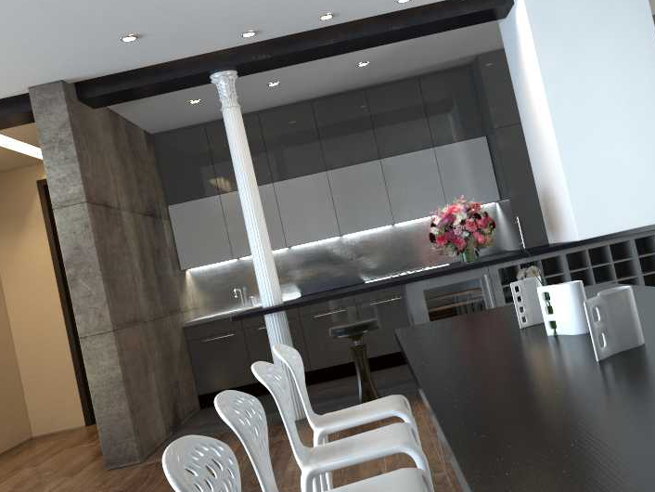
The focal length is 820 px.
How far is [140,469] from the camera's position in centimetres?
607

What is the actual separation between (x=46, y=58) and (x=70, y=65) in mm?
285

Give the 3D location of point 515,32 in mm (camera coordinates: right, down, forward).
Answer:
(1549, -1755, 6717)

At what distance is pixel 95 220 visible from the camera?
6.45m

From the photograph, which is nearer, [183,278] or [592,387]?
[592,387]

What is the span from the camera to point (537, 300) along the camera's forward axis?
3.31m

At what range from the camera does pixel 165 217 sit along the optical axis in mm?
8881

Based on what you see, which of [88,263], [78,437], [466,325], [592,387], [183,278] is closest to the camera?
[592,387]

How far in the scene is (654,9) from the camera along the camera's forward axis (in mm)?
8233

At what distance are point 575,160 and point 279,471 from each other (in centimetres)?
320

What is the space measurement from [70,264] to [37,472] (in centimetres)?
190

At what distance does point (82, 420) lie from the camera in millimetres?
9273

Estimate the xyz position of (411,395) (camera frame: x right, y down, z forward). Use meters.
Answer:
(0.67, 1.20, 6.60)

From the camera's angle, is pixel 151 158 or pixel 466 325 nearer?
pixel 466 325

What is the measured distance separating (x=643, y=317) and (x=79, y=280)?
4612 mm

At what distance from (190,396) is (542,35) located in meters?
4.79

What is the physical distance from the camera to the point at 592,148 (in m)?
6.21

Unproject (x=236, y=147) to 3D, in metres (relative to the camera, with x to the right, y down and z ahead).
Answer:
(-0.75, -0.81, 6.74)

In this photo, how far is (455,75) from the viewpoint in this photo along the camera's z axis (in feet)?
29.3

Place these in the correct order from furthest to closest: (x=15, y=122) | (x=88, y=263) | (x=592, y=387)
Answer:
(x=15, y=122), (x=88, y=263), (x=592, y=387)

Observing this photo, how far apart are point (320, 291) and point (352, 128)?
1.84m

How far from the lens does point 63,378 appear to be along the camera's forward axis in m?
9.29

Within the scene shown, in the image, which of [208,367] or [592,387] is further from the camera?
[208,367]
